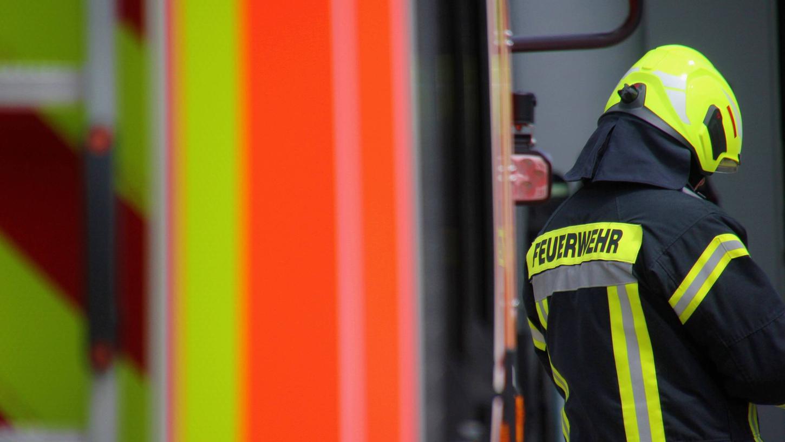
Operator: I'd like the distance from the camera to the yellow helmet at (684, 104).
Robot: Its depth is about 292.5 centimetres.
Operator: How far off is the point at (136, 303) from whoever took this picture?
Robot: Approximately 171.5 centimetres.
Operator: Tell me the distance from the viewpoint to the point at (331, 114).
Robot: I'd say 174.2 centimetres.
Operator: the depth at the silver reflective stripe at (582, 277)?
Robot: 285.4 centimetres or so.
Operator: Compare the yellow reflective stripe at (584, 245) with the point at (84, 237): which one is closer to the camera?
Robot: The point at (84, 237) is closest.
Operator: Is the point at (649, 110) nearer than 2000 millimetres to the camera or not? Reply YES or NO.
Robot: NO
